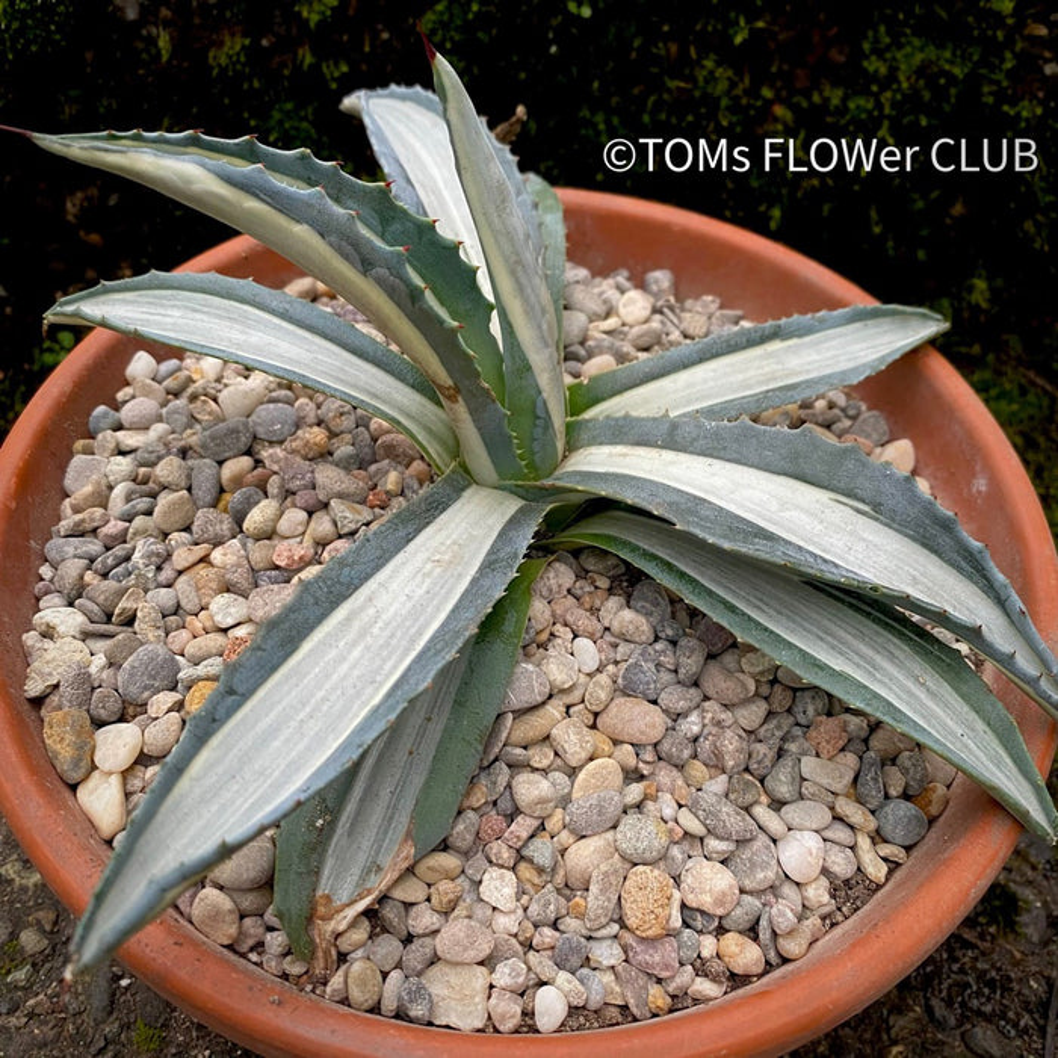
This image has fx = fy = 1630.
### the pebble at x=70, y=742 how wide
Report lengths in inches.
Around 0.6 inches across.

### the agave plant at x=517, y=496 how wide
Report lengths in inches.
Around 12.5 inches across.

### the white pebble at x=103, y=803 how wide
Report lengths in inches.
Around 0.6 inches across.

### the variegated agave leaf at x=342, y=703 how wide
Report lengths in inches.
Around 1.7 inches across.

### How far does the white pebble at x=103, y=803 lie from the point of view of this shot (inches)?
About 20.3 inches from the camera.

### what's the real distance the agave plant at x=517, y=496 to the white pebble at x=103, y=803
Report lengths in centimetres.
Looks like 16.6 centimetres.

